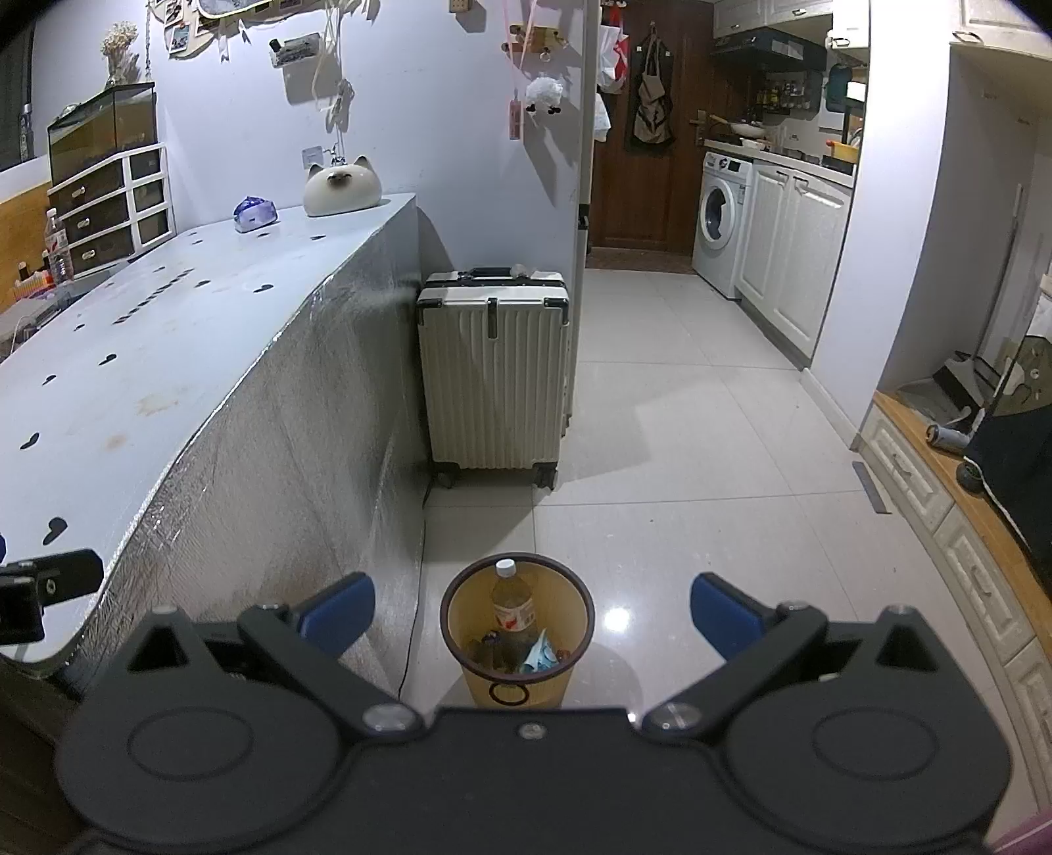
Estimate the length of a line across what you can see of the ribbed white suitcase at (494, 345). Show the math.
Physical size ≈ 51.7 cm
Opposite edges: (492, 274), (499, 470)
Size in the image = sqrt((499 - 492)^2 + (470 - 274)^2) = 196 px
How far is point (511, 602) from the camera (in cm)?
83.5
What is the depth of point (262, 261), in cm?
64.8
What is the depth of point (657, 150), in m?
2.716
